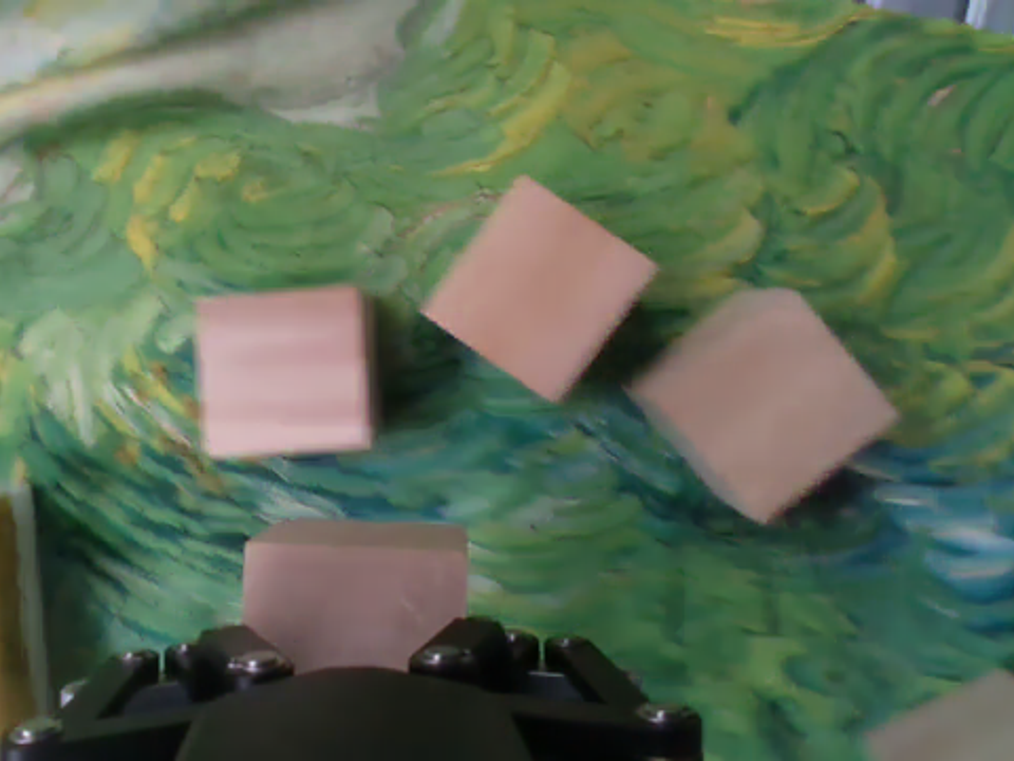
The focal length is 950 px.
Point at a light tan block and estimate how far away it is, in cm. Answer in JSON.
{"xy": [767, 404], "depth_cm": 33.7}
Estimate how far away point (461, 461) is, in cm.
40.7
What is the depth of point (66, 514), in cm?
43.1
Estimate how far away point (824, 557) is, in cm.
38.6
